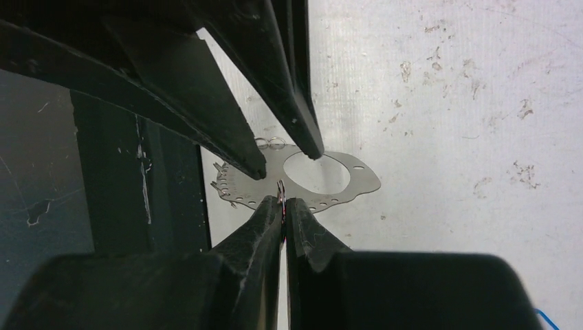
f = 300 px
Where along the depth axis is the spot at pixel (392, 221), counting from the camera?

Estimated at 32.9 centimeters.

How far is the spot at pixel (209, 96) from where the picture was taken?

12.4 centimeters.

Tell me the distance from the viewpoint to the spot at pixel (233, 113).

Around 13.9 centimeters.

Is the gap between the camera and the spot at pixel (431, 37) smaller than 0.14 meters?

nope

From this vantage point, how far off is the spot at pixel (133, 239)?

It's roughly 34.0 centimeters from the lens.

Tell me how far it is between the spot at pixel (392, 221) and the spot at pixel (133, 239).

Around 29.3 centimeters, point to point.

